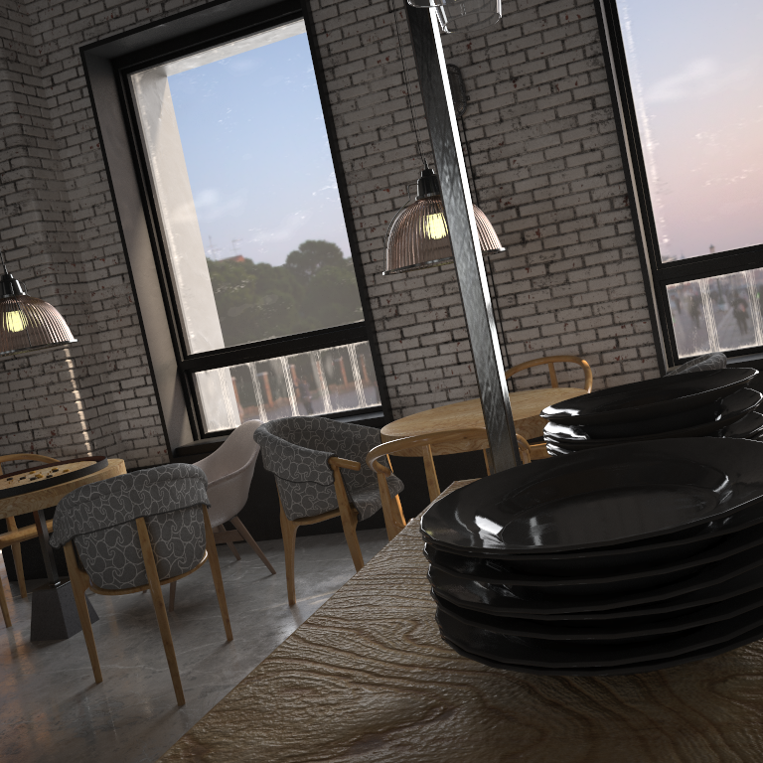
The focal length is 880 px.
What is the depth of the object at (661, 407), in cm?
105.8
